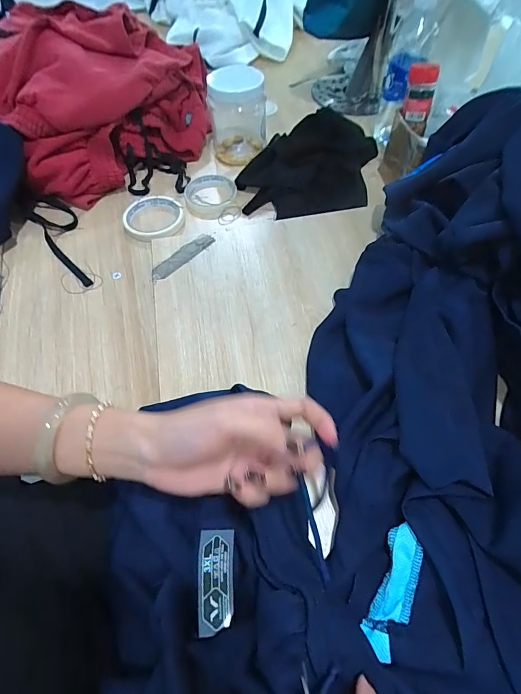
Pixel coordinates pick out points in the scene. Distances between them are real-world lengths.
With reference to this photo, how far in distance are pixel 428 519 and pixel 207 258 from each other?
38.7cm

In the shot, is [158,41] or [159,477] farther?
[158,41]

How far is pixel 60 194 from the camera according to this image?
614 millimetres

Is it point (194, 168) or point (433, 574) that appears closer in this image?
point (433, 574)

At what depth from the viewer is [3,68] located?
596mm

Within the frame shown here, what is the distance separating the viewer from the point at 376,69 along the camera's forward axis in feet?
2.40

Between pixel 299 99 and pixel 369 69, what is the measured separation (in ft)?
0.53

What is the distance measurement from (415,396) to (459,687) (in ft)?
0.68

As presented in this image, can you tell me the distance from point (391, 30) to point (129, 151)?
498 millimetres

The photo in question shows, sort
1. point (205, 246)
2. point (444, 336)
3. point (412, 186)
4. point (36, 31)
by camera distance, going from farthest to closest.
point (36, 31) > point (205, 246) > point (412, 186) > point (444, 336)

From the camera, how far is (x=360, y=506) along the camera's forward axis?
0.32 m

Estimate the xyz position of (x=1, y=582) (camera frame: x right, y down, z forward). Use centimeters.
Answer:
(-21.4, 19.5, 31.6)

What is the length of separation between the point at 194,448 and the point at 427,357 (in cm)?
23.9

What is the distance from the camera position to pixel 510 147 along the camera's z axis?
0.38 m

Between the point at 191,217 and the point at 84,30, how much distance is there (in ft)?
1.11

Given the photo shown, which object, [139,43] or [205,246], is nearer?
[205,246]

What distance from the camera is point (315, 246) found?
1.682 ft

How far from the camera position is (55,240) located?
593 mm

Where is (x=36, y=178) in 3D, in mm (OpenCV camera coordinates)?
(-348, -262, 593)

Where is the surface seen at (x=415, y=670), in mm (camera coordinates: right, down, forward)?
(111, 231, 273)

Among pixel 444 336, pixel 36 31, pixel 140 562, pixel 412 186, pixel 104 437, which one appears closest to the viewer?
pixel 104 437

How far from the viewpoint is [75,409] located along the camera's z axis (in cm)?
28.6

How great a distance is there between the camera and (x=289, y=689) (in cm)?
24.6
